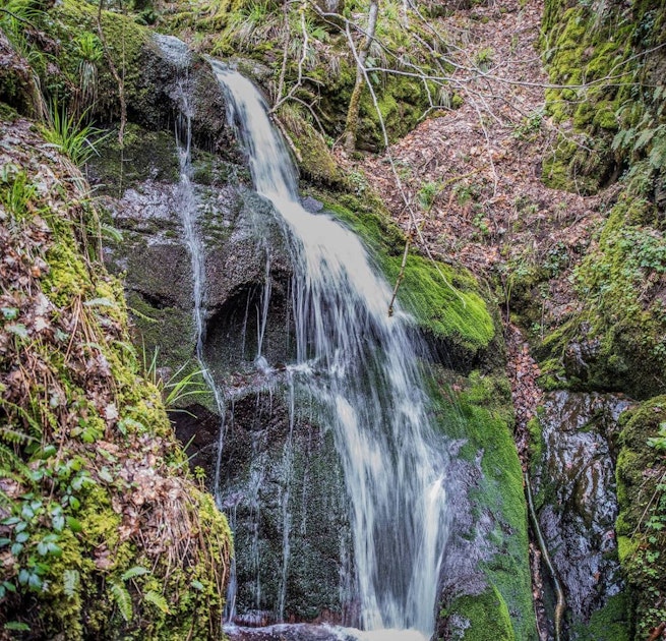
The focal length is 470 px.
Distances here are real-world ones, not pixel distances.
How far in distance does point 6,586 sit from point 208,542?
95cm

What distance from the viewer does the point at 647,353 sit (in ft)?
17.7

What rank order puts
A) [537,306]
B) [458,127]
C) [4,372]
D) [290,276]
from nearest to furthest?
[4,372] < [290,276] < [537,306] < [458,127]

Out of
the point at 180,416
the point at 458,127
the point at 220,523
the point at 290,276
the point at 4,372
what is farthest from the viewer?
the point at 458,127

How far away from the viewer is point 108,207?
4516mm

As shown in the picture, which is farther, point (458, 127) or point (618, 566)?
point (458, 127)

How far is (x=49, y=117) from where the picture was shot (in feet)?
12.8

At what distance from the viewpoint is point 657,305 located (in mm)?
5473

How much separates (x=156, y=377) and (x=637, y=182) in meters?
6.87

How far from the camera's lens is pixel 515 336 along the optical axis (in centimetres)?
699

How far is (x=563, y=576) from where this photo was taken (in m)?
4.63

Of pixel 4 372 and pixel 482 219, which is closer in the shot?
pixel 4 372

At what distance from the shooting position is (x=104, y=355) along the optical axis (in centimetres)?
252

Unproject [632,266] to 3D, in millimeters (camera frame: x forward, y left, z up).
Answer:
(5973, -3779, 685)

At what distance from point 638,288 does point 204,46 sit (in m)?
8.05

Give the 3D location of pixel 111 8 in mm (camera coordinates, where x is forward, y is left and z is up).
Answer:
(8055, 3766, 5295)

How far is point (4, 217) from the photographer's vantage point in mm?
2428

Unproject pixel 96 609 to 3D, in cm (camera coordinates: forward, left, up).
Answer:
(181, 91, -111)

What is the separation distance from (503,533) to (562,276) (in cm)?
420

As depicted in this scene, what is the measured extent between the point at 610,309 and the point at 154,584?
5915mm

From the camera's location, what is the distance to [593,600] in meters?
4.39

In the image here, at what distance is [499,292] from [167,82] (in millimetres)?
5326

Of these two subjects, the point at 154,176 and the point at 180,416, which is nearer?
the point at 180,416
